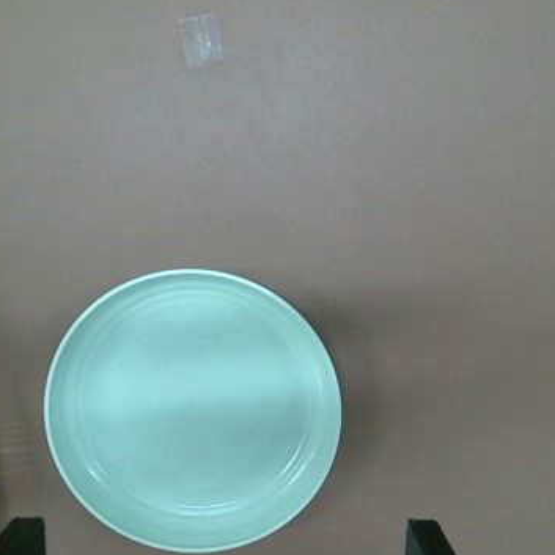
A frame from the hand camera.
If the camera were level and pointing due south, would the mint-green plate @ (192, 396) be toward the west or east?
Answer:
east
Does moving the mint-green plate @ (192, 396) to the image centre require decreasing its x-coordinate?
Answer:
no
